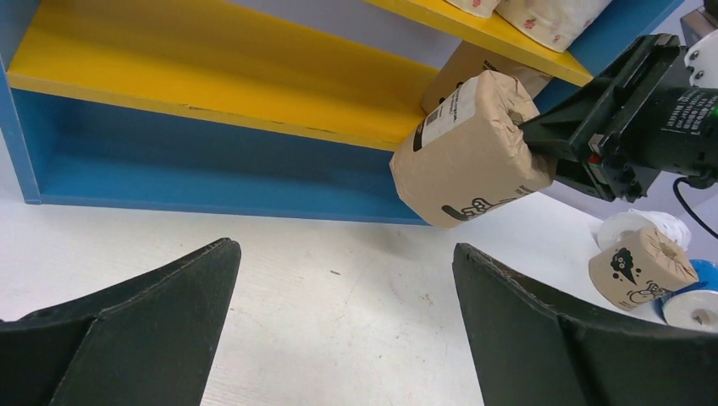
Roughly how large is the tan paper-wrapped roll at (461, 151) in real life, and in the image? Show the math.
Actual size ≈ 12.2 cm
Opposite edges: (394, 181), (517, 128)
Size in the image = √((517 - 394)² + (181 - 128)²) = 134 px
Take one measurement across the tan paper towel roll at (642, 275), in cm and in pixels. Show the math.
Actual size ≈ 10.7 cm
Opposite edges: (624, 238), (655, 299)
Size in the image = √((655 - 624)² + (299 - 238)²) = 68 px
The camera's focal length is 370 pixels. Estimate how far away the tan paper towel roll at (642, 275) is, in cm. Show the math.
Distance = focal length · actual size / size in the image = 370 · 10.7 / 68 = 58.2 cm
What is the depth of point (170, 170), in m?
0.404
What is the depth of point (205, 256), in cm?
12.0
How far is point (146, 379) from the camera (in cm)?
8.6
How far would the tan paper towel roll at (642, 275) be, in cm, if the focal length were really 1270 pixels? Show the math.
Distance = focal length · actual size / size in the image = 1270 · 10.7 / 68 = 199.8 cm
